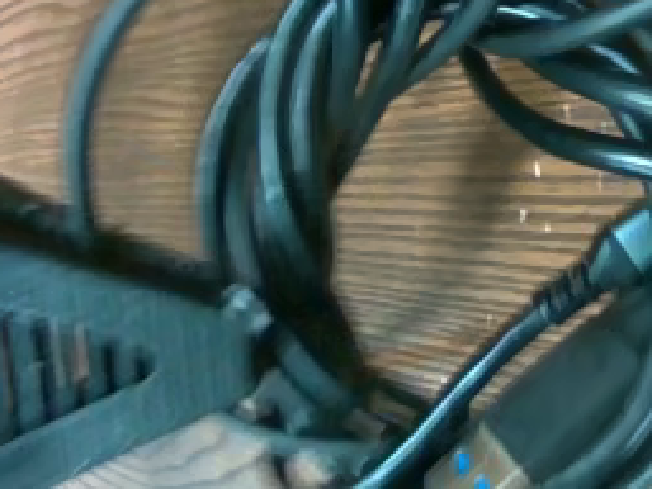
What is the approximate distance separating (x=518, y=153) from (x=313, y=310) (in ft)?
0.195

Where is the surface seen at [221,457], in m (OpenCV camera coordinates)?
(-0.035, 0.076, 0.303)

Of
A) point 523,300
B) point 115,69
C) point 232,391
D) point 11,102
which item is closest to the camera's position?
point 232,391

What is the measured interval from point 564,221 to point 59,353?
0.311ft

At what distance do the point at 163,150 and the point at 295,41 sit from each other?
0.170m

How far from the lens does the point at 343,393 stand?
14.6cm

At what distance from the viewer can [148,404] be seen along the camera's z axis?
0.434 feet

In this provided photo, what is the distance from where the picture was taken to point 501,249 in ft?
0.586

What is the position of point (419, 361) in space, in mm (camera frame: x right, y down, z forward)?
(24, 29, 207)

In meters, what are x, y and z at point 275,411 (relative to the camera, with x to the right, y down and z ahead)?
(-0.008, 0.030, 0.152)

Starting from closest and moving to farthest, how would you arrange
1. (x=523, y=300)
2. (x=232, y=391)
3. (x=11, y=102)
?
1. (x=232, y=391)
2. (x=523, y=300)
3. (x=11, y=102)

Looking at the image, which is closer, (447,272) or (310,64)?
(310,64)

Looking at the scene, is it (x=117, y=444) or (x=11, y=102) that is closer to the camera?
(x=117, y=444)

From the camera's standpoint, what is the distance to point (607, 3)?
11.1 centimetres

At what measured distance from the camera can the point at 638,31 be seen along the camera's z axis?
0.109 meters

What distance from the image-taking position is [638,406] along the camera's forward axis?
0.116m

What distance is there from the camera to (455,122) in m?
0.182

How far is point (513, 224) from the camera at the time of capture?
174mm

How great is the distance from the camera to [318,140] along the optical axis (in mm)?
131

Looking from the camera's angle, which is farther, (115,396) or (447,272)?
(447,272)

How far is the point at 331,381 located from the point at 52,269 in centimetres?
4.7

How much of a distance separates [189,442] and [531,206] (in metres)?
0.197

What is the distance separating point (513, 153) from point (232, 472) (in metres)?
0.177
